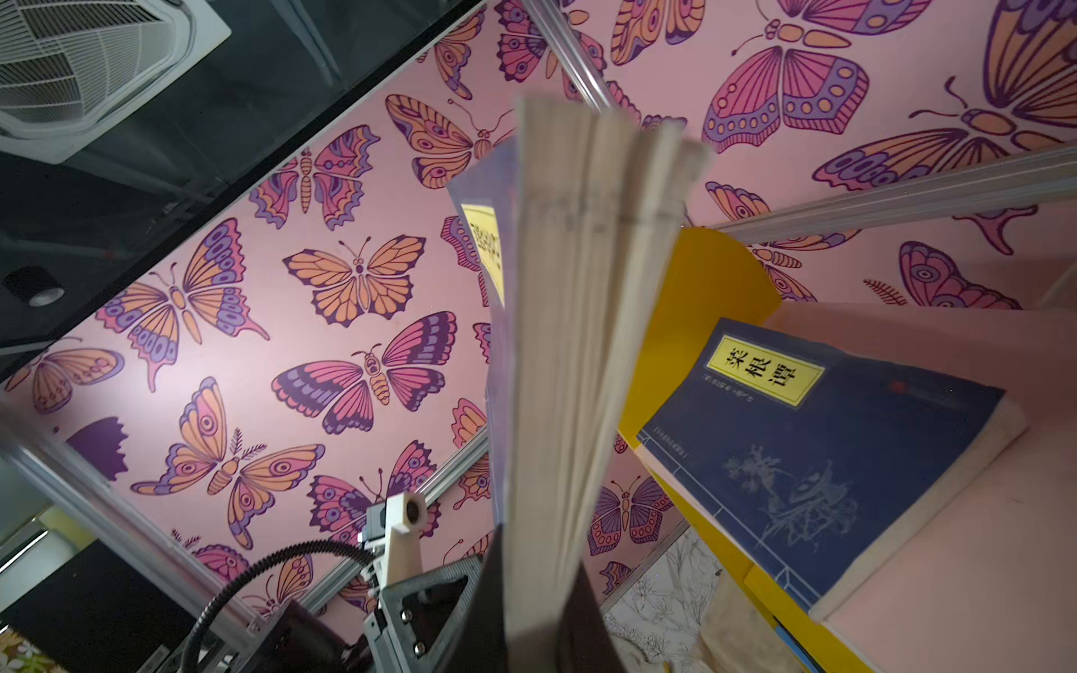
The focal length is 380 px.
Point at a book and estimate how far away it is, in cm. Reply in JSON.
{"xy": [820, 447], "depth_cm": 21.5}
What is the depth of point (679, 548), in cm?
71.4
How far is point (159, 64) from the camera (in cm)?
162.5
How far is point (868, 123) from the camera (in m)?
0.390
